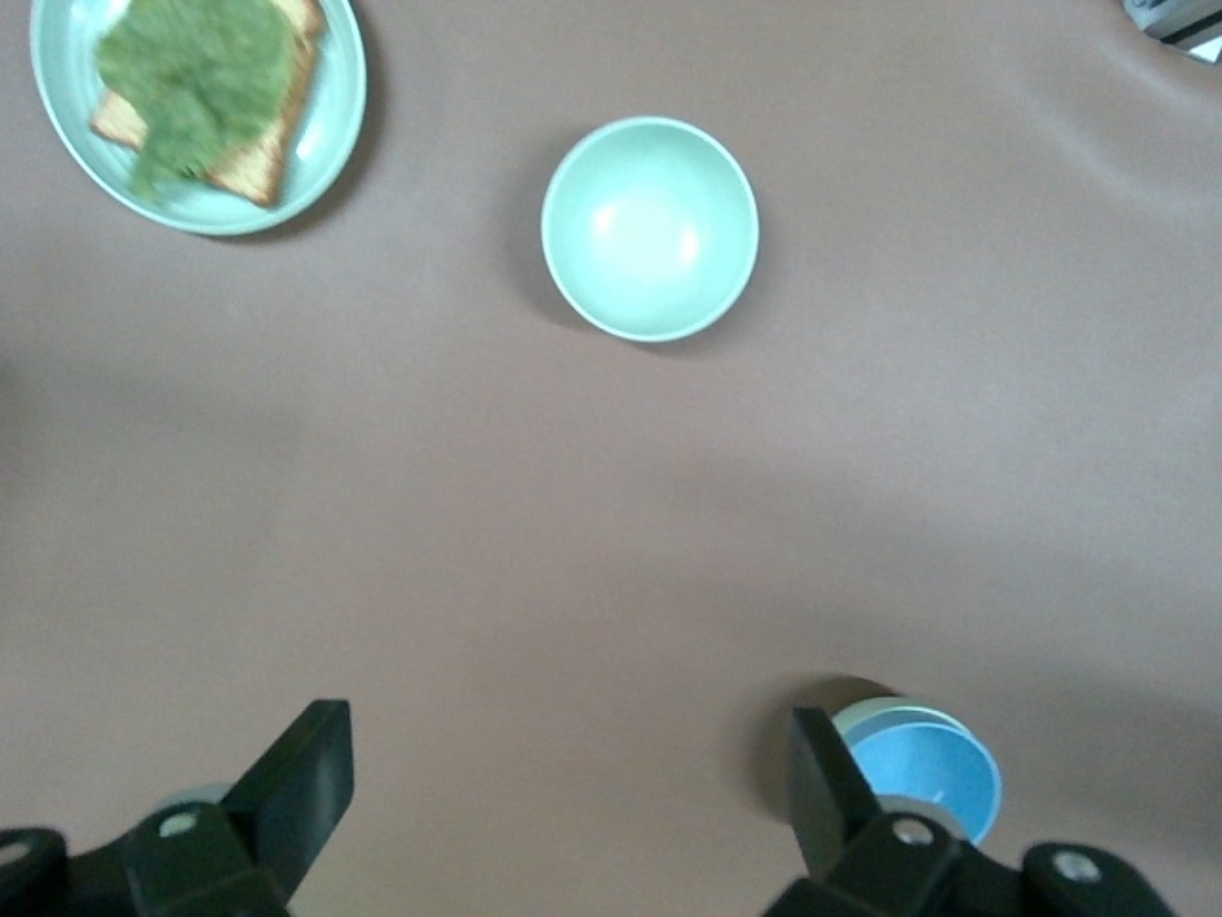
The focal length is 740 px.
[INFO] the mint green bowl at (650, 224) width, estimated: 136 mm.
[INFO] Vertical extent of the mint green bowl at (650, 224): 48 mm.
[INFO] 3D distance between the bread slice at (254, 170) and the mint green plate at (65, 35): 138 mm.
